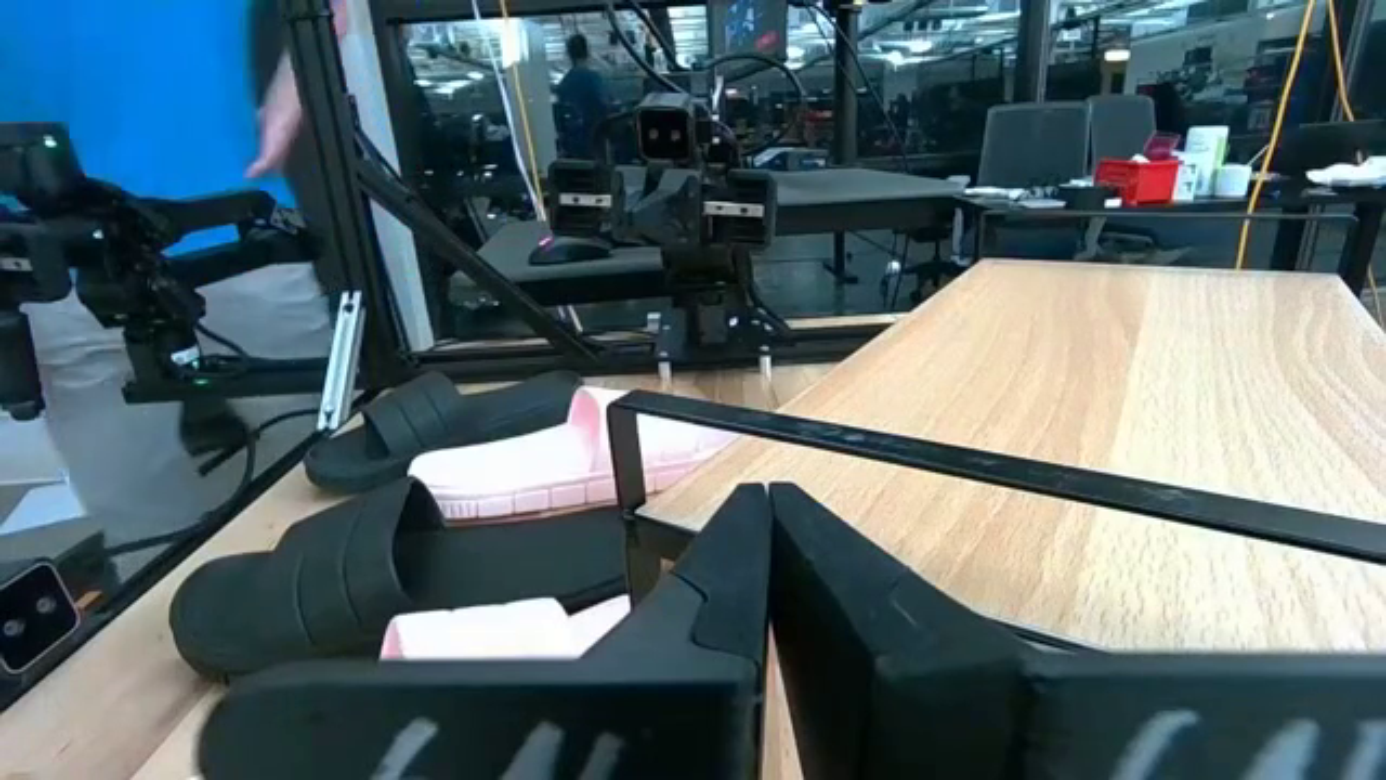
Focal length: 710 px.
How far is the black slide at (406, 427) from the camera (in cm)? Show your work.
Physical span ≈ 23.6 cm
Opposite edges: (305, 463), (567, 372)
Apparent span = √((567 − 305)² + (463 − 372)²) = 277 px
Depth = focal length × physical span / apparent span = 710 × 23.6 / 277 = 60.5 cm
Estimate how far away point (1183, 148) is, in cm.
238.8
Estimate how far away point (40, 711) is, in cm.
33.1
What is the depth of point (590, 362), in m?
0.77
